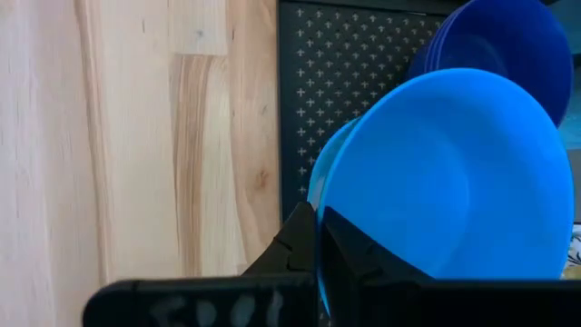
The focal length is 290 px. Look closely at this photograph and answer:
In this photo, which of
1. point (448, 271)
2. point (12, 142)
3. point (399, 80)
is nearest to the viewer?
point (448, 271)

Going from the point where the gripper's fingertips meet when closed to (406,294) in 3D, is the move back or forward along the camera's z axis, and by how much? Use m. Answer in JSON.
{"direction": "back", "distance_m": 0.067}

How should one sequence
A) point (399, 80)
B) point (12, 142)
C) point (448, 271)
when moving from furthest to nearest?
point (399, 80), point (12, 142), point (448, 271)

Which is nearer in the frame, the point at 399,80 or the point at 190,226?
the point at 190,226

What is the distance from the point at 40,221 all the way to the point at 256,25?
0.213m

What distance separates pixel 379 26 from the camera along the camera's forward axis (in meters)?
0.250

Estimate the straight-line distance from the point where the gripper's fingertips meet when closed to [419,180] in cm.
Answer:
6.2

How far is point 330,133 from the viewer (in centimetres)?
24.5

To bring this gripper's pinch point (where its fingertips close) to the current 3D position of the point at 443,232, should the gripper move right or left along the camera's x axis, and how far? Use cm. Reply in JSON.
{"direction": "right", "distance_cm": 6.6}

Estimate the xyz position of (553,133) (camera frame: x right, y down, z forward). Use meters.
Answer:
(0.106, -0.014, 0.119)

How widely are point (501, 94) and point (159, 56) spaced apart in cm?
21.4

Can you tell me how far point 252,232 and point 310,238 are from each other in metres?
0.170

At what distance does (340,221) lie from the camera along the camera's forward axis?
9.1 cm

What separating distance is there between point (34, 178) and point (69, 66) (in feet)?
0.270

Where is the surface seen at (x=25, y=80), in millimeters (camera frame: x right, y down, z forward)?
(-183, -59, 199)

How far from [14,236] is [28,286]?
3.7 cm

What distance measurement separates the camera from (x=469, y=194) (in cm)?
14.8

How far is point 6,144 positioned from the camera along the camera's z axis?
200mm

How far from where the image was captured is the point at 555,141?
120 millimetres

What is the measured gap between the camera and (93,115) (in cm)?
21.0

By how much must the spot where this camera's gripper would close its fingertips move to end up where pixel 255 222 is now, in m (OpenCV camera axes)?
(-0.041, 0.026, 0.130)

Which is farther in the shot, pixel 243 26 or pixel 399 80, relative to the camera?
pixel 399 80

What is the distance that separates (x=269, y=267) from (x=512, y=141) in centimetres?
12.7

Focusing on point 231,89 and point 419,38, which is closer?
point 231,89

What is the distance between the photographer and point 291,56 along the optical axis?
0.234 meters

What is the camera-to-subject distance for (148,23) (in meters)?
0.213

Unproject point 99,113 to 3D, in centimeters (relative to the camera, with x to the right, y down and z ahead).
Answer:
(-14.0, -3.8, 21.0)
